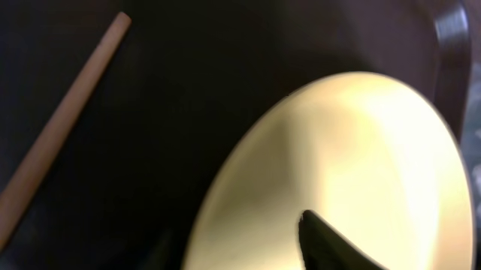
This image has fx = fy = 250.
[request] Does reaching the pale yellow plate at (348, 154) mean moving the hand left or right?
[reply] The lateral correction needed for the pale yellow plate at (348, 154) is to the right.
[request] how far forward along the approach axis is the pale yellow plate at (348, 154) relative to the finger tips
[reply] The pale yellow plate at (348, 154) lies ahead of the gripper tips, along the gripper axis, by 4.6 centimetres.
